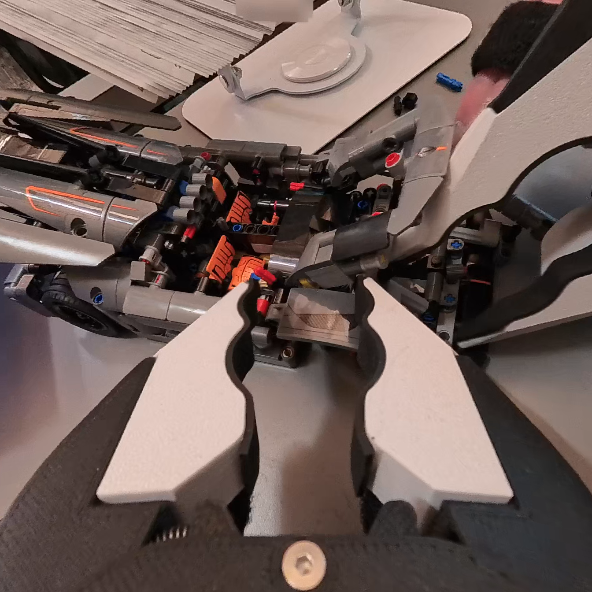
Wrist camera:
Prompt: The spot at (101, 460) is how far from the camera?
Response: 6.6 cm

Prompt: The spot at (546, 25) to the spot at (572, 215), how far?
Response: 8.4 cm

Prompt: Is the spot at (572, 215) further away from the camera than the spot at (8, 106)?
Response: nope

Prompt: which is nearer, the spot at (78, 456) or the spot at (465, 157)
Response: the spot at (78, 456)

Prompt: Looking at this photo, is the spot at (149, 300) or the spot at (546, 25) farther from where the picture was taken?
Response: the spot at (149, 300)

